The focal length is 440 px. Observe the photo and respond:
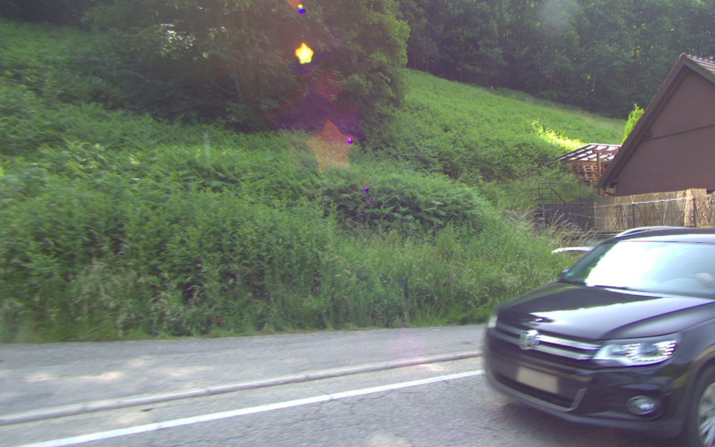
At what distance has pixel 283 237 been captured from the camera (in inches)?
326

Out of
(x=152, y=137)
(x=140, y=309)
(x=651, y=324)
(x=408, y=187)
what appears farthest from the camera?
(x=152, y=137)

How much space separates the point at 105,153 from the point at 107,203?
4323 millimetres

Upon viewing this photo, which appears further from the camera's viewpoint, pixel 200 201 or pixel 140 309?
pixel 200 201

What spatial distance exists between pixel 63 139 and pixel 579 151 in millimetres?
22143

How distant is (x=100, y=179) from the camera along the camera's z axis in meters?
8.72

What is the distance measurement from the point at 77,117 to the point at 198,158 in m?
6.65

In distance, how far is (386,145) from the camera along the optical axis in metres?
17.5

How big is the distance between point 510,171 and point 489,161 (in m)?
1.56

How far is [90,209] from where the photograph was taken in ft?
25.4

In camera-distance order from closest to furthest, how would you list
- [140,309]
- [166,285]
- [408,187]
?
[140,309], [166,285], [408,187]

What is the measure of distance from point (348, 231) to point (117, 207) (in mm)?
4437

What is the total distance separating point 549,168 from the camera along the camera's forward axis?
68.6 feet

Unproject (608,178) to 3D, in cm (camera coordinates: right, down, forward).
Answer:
(1121, -197, 1902)

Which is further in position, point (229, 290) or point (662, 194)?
point (662, 194)

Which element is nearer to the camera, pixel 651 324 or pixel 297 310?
pixel 651 324

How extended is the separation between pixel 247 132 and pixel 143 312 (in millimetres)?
9032

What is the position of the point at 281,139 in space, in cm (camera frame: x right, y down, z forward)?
(-241, -260, 1442)

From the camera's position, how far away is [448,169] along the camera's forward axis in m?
19.3

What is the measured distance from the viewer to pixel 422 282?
840 centimetres

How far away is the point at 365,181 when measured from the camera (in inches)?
428

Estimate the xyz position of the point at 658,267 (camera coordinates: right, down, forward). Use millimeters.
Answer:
(3855, 536, 5371)

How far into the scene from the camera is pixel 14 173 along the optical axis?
29.7 ft
